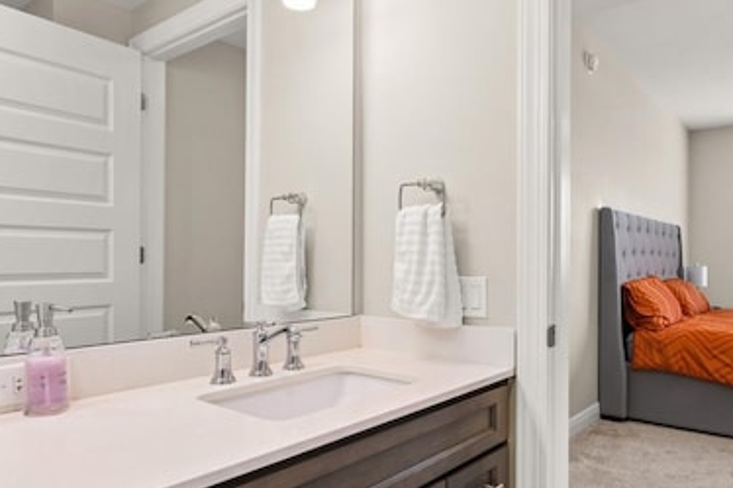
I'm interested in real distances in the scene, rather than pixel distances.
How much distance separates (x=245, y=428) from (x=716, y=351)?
3267 millimetres

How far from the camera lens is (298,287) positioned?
1802 millimetres

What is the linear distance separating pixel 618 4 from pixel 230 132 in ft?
8.59

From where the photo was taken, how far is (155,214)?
1.47m

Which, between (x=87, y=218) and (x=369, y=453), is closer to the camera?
(x=369, y=453)

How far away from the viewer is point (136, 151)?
143 cm

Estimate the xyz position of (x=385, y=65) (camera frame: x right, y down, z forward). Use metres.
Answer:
(0.07, -0.57, 1.81)

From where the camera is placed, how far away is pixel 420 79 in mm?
1698

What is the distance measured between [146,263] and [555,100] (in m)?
1.12

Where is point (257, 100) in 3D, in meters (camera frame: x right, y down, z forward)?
(-0.31, -0.42, 1.73)

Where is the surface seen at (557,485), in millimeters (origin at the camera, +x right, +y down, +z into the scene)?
(516, 650, 1405)

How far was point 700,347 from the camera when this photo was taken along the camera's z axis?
3.24 m

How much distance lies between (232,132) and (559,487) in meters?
1.35

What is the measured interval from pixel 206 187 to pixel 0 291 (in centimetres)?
56

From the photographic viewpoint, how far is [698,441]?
10.2 ft

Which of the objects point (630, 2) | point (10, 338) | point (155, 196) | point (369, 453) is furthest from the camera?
point (630, 2)

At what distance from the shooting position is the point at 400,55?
1764 millimetres

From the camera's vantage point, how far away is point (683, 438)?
320cm

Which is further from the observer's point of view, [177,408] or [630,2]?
[630,2]

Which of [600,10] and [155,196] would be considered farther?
[600,10]

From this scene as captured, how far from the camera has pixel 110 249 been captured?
4.51 feet

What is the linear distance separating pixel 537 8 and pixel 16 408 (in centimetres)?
148

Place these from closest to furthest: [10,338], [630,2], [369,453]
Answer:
1. [369,453]
2. [10,338]
3. [630,2]
